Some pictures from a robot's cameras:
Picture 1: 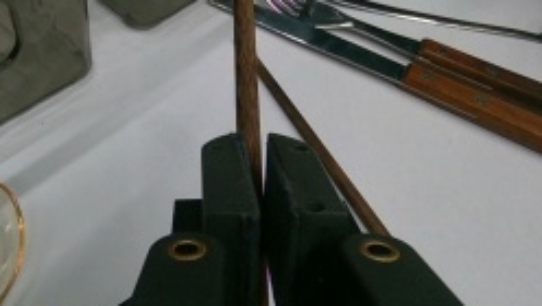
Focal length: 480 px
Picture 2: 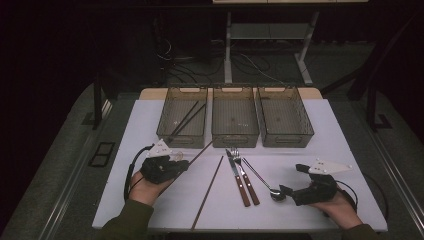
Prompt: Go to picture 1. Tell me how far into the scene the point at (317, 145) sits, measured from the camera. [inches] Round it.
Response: 9

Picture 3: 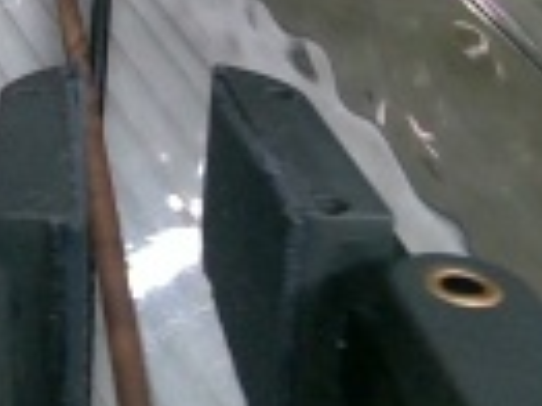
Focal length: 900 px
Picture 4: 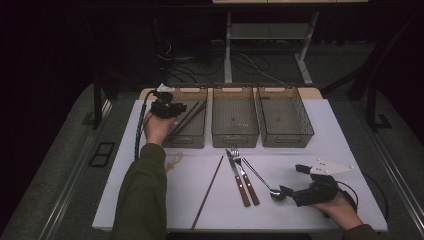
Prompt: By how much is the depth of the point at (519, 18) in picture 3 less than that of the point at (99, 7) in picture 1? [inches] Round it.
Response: 2

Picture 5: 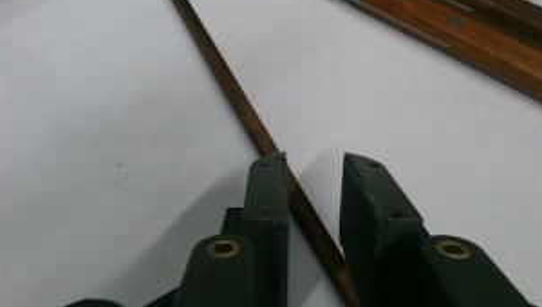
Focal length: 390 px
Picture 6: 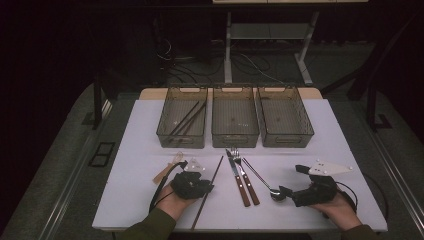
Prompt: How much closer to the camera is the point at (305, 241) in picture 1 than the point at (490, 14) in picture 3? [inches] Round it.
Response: 3

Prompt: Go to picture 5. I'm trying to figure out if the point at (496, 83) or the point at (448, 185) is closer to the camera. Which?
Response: point at (448, 185)

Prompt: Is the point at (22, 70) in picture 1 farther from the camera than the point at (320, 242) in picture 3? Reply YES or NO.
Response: YES

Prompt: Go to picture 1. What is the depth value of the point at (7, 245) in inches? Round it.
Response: 6

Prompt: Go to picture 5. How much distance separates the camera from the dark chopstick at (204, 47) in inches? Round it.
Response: 5

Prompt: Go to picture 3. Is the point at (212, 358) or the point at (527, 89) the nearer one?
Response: point at (527, 89)

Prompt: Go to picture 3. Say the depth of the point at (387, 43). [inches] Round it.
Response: 7

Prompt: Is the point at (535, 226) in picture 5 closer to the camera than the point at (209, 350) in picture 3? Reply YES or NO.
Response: YES

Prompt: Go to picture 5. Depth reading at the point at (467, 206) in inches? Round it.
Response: 5

